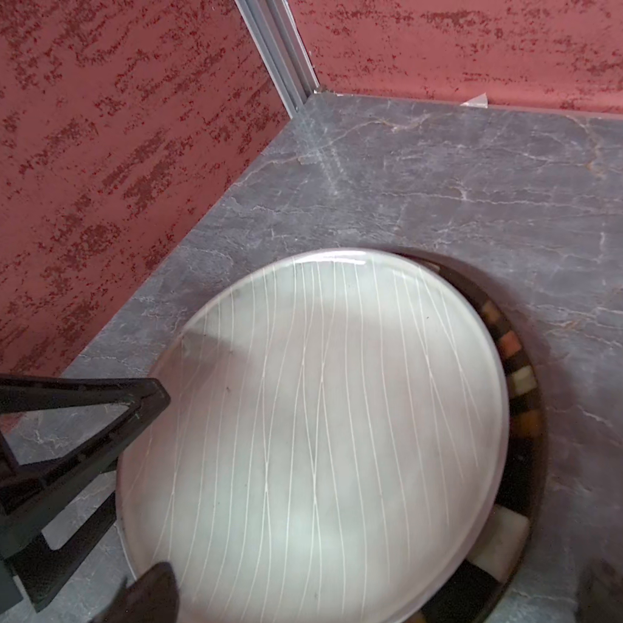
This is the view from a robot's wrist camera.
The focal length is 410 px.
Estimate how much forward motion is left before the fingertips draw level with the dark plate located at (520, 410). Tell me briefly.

3.9 in ahead.

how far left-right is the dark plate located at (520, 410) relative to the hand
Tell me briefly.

Best guess: 2.7 in to the right.

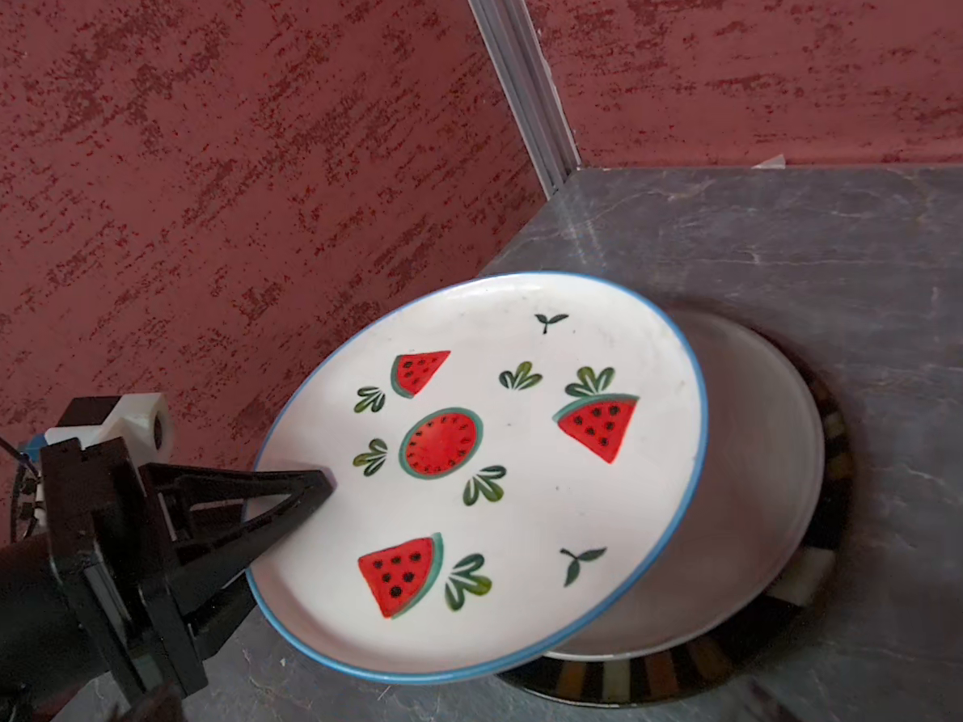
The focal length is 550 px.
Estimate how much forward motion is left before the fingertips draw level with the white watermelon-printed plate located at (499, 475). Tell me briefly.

5.2 in ahead.

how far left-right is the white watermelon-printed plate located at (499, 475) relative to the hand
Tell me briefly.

Best guess: 0.9 in to the right.

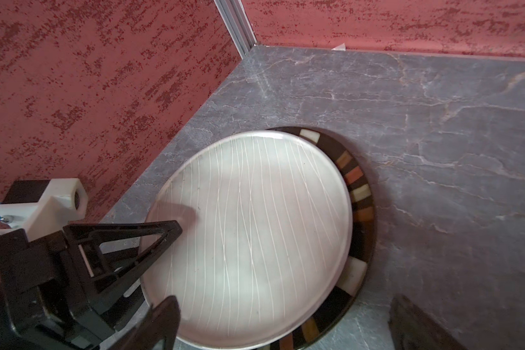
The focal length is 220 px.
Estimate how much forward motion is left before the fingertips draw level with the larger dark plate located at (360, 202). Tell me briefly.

4.2 in ahead.

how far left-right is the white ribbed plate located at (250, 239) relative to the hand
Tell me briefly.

Best guess: 1.3 in to the left.

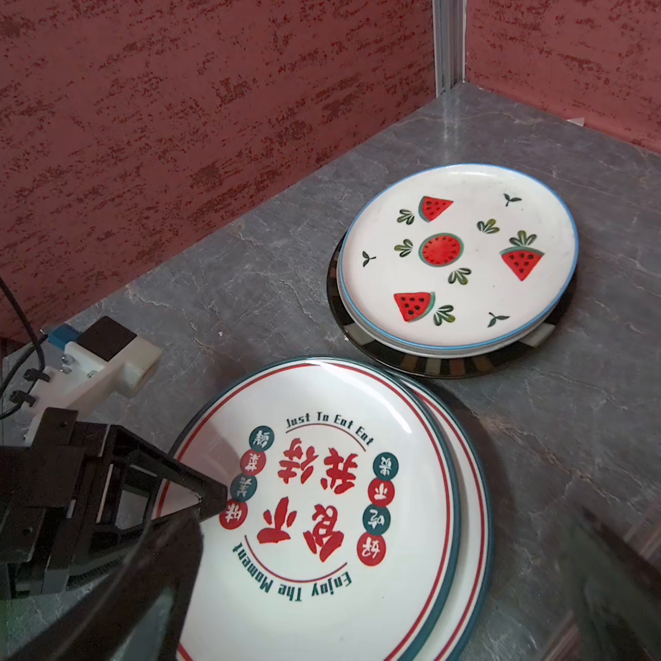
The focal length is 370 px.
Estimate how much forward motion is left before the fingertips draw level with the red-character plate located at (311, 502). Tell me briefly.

4.5 in ahead.

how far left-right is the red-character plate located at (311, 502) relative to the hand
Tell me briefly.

Best guess: 1.8 in to the left.

